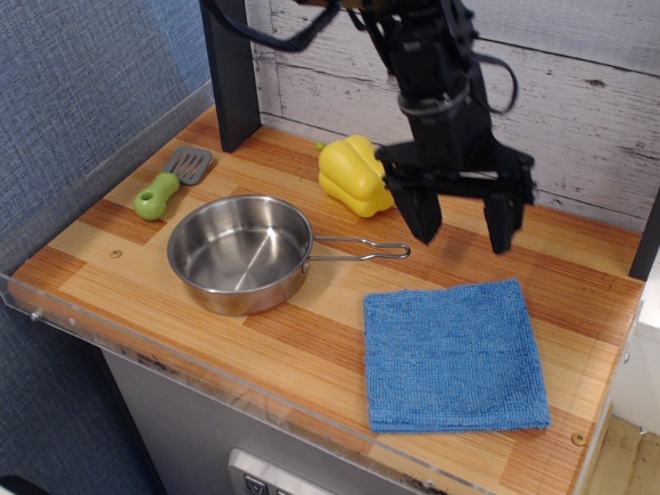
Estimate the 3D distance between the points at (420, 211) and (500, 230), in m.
0.057
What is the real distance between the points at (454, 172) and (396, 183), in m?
0.044
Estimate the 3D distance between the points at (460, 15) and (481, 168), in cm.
8.5
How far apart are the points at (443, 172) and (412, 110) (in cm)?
4.6
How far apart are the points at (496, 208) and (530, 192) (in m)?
0.021
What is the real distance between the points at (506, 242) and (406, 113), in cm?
10.4
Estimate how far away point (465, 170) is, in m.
0.398
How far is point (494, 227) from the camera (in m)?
0.416
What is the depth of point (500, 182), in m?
0.399
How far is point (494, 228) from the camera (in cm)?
41.7
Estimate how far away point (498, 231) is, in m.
0.417
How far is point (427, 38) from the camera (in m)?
0.354
